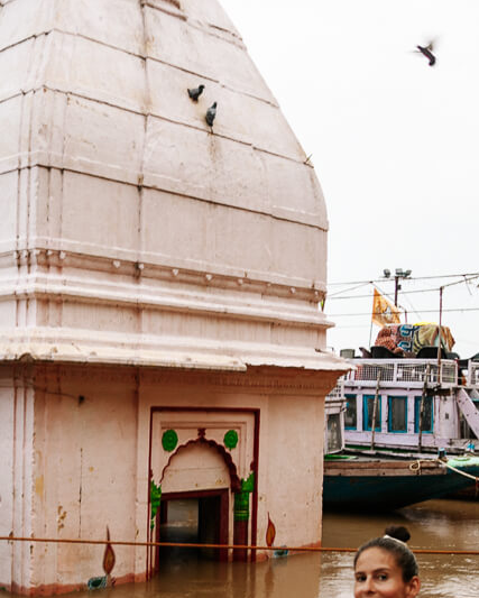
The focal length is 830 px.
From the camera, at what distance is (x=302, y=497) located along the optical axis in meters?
11.8

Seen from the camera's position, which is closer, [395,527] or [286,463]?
[395,527]

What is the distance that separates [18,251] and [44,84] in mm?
1914

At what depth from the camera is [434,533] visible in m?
15.4

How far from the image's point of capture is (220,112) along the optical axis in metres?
11.4

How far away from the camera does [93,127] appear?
9.70 metres

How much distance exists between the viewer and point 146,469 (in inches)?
386

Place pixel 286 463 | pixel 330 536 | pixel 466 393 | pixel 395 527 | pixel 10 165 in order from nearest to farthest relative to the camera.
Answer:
pixel 395 527
pixel 10 165
pixel 286 463
pixel 330 536
pixel 466 393

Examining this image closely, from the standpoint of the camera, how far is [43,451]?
8811 mm

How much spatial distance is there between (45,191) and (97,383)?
7.29 ft

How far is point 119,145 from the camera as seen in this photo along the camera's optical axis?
9.93 meters

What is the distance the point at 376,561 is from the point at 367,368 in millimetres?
20073

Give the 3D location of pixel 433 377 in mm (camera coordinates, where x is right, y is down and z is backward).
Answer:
(4983, 2054, -21844)

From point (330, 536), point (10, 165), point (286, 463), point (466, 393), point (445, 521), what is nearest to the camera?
point (10, 165)

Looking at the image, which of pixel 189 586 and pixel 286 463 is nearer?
pixel 189 586

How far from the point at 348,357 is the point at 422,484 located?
9174 millimetres

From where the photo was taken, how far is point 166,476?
401 inches

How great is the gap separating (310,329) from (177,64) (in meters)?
4.12

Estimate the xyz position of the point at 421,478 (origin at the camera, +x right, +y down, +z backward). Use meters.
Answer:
(3.40, 3.38, -15.66)

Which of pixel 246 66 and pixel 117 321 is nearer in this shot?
pixel 117 321

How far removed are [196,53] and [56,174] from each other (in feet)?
11.5

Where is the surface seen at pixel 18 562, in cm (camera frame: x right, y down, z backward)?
(-242, 290, -873)

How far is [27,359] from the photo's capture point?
27.6 feet
